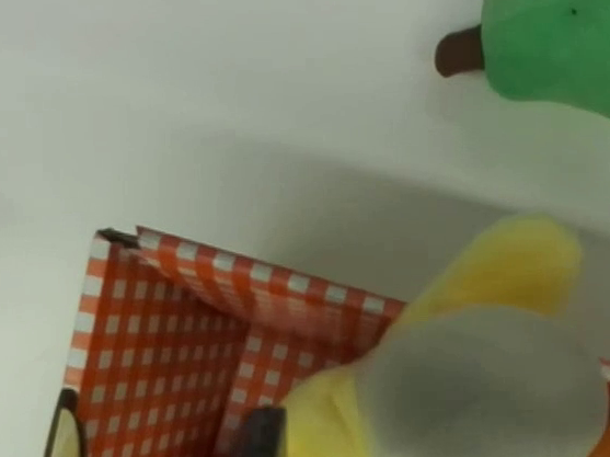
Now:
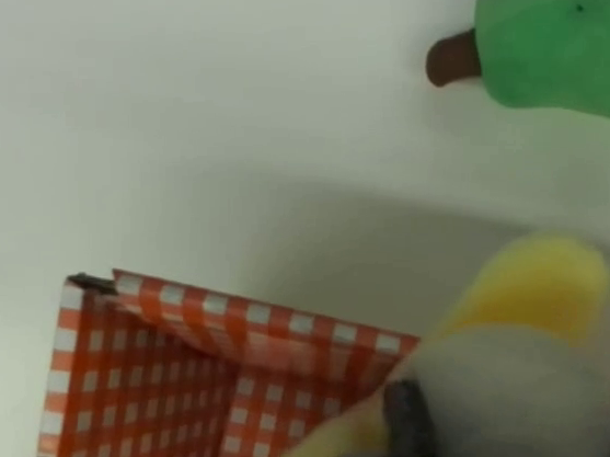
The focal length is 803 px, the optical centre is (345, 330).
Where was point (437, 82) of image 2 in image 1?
[444, 73]
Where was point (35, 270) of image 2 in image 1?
[69, 226]
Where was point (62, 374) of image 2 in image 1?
[88, 316]
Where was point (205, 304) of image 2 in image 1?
[215, 261]
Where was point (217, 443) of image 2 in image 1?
[225, 393]
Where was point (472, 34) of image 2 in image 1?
[478, 30]
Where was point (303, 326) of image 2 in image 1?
[300, 285]
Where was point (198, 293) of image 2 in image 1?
[210, 251]
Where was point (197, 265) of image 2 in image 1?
[215, 230]
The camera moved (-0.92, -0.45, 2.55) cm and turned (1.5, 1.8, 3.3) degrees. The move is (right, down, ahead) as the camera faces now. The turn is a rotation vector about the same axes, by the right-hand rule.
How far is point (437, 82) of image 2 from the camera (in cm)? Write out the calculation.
Same point in image 1: (444, 73)
Lens distortion: small
Corrected for the turn = (444, 73) rotated by (-1.5, -1.8, -3.3) degrees = (404, 92)
Shift in x = 404 − 437 = -33 px
Pixels from centre = 404 − 345 = 59 px
Depth = (focal length × move right − pixels from centre × move ahead) ÷ shift = (803 × (-0.92) − 59 × 2.55) ÷ (-33) = (-738.76 − 150.45) ÷ (-33) = -889.21 ÷ (-33) = 26.9 cm
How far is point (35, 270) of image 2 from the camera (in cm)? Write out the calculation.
Same point in image 1: (69, 226)
Lens distortion: small
Corrected for the turn = (69, 226) rotated by (-1.5, -1.8, -3.3) degrees = (36, 263)
Shift in y = 263 − 270 = -7 px, too small to triangulate
Estimated depth ≈ 28.8 cm
